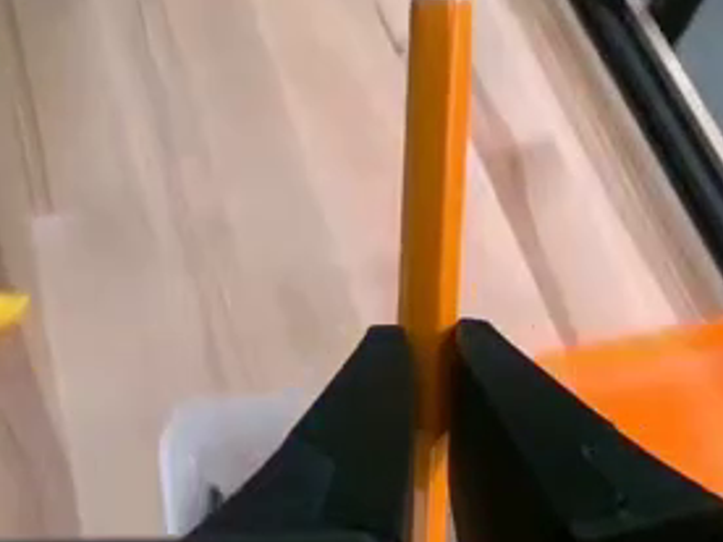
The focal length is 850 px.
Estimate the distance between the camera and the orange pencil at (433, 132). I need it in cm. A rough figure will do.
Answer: The orange pencil at (433, 132) lies at roughly 10 cm from the camera.
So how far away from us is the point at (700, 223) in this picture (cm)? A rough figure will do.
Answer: The point at (700, 223) appears at a camera distance of 43 cm.
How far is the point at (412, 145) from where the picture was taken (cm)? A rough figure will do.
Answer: The camera is separated from the point at (412, 145) by 10 cm.
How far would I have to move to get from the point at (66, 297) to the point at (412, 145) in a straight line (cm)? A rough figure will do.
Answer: The distance separating the point at (66, 297) and the point at (412, 145) is roughly 30 cm.
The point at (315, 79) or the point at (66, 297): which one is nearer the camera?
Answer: Of the point at (315, 79) and the point at (66, 297), the one in front from the camera's view is the point at (66, 297).
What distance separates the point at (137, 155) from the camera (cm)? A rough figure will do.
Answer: Relative to the camera, the point at (137, 155) sits at a depth of 41 cm.
